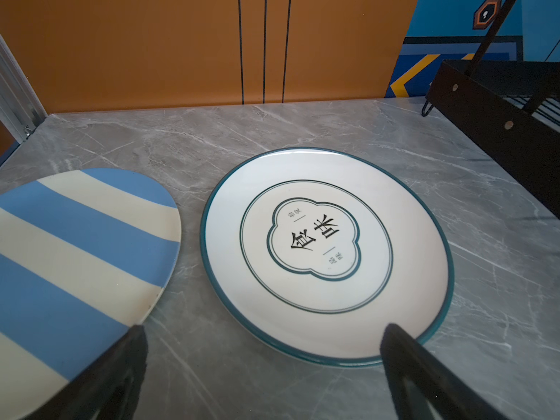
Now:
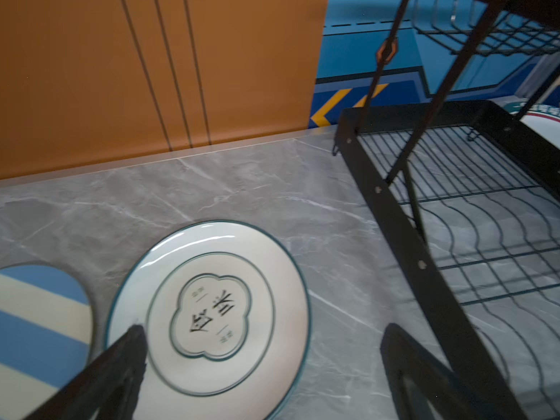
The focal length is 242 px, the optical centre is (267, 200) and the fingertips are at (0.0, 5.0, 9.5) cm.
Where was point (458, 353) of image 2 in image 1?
out of view
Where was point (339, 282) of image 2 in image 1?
[461, 226]
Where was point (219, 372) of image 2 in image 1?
[333, 292]
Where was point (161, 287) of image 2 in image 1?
[252, 205]
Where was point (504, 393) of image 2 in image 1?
out of view
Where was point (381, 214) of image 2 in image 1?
[514, 151]
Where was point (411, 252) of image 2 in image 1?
out of view
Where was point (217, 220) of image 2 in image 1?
[312, 147]
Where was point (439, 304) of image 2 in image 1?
out of view
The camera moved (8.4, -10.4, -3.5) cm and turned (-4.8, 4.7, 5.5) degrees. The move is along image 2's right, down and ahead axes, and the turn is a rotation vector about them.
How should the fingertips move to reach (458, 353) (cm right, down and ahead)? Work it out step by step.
Same point in image 1: out of view, so can't triangulate
Depth ~ 20.8 cm
Right of the camera ~ 16.5 cm
Down from the camera ~ 12.4 cm
From the fingertips = (right, down, depth) - fingertips = (16.5, 12.4, 20.8) - (0.0, 5.0, 9.5) = (16.5, 7.4, 11.3) cm
Between the fingers? no
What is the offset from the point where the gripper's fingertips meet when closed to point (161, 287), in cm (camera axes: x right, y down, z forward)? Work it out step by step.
Same point in image 1: (252, 205)
Lens distortion: small
Without the rotation = (252, 205) rotated by (4.8, -4.7, -5.5) degrees = (231, 187)
Shift in y = 187 - 287 = -100 px
Pixels from centre = 187 - 200 = -13 px
Depth = (focal length * move down - pixels from centre * move ahead) / shift = (242 * (-10.4) - (-13) * (-3.5)) / (-100) = (-2516.8 - 45.5) / (-100) = -2562.3 / (-100) = 25.6 cm
Right of the camera ~ -11.2 cm
Down from the camera ~ 8.7 cm
From the fingertips = (right, down, depth) - fingertips = (-11.2, 8.7, 25.6) - (0.0, 5.0, 9.5) = (-11.2, 3.7, 16.1) cm
Between the fingers? no
